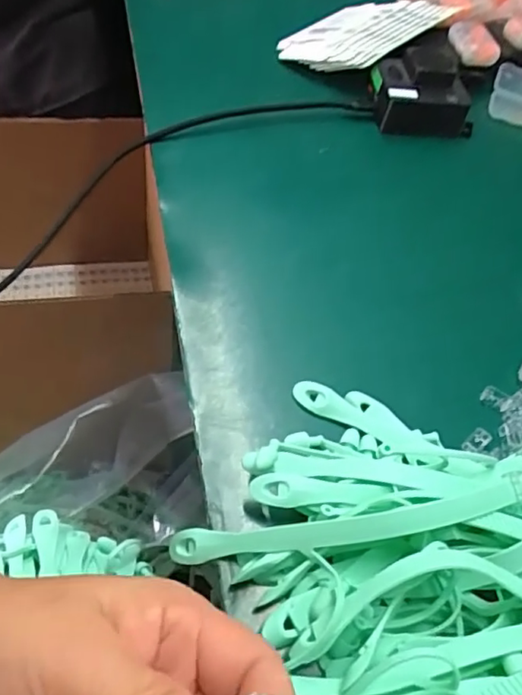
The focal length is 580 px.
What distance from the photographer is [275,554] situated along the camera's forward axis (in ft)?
0.907

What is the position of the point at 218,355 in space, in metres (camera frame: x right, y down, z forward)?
(-0.027, 0.005, 0.366)

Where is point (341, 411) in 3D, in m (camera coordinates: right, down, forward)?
(0.048, 0.038, 0.347)

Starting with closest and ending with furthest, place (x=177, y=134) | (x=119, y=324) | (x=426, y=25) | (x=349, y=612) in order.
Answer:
(x=349, y=612) < (x=177, y=134) < (x=426, y=25) < (x=119, y=324)

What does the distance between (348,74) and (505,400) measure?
337mm

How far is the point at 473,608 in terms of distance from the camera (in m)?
0.275

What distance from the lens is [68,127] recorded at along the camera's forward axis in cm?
80.9

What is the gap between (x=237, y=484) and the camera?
31.6 cm

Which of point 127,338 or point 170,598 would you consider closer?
point 170,598

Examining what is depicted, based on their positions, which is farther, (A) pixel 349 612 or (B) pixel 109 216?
(B) pixel 109 216

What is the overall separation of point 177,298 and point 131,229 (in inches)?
25.15

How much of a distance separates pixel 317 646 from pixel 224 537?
69 millimetres

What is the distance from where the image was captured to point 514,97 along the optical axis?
1.862 ft

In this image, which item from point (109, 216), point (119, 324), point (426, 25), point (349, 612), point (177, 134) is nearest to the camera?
point (349, 612)

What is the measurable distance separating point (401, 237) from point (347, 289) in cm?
6.8

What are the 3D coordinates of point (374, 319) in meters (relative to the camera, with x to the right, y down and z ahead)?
(0.079, -0.019, 0.405)

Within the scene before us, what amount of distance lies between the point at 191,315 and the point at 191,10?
0.461 m

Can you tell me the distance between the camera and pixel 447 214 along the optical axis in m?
0.462

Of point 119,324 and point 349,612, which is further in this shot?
point 119,324

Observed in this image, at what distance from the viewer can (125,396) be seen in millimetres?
634

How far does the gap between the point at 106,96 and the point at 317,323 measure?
0.612 m

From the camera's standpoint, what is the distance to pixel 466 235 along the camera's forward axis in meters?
0.453

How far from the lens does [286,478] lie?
0.981 feet
